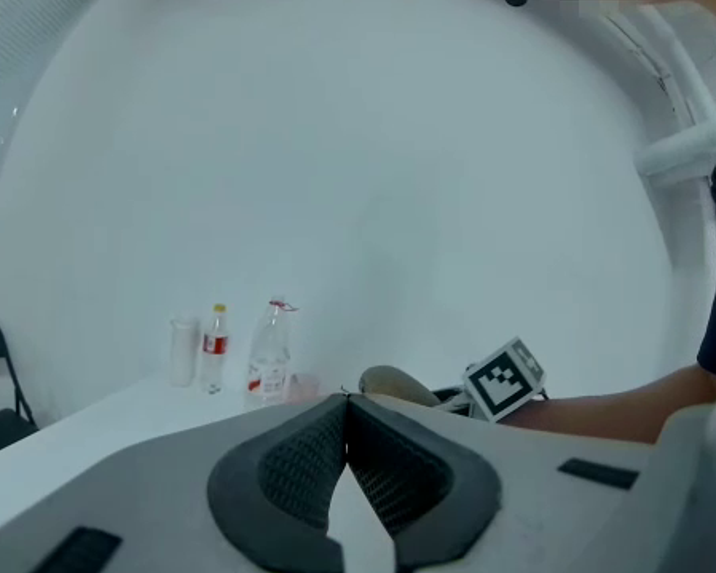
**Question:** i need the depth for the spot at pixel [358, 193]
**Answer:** 0.637 meters

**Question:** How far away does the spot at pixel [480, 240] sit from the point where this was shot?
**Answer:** 0.682 meters

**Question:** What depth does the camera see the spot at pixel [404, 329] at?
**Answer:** 0.658 meters

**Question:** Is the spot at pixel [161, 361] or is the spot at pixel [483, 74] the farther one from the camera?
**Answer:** the spot at pixel [483, 74]

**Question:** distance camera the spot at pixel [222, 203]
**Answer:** 0.592 meters

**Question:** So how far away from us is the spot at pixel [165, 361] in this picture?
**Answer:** 0.572 meters

